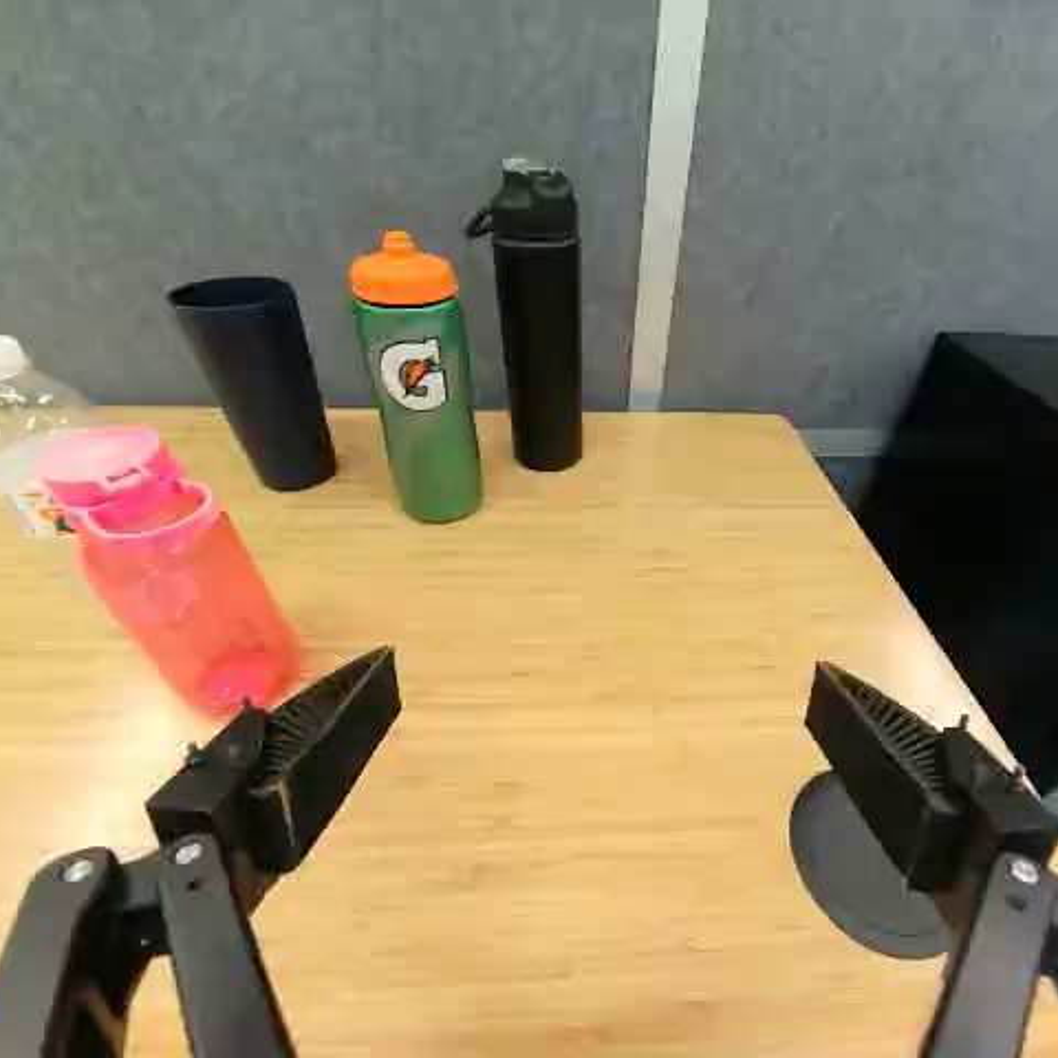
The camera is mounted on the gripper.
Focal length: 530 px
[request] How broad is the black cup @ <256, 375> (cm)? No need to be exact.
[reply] 8 cm.
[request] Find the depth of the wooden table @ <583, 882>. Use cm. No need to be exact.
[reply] 26 cm.
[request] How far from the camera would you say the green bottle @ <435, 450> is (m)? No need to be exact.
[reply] 0.42 m.
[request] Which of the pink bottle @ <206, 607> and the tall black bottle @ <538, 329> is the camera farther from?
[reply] The tall black bottle.
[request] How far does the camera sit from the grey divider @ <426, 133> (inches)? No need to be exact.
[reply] 19 in.
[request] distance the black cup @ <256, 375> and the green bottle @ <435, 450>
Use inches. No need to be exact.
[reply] 6 in.
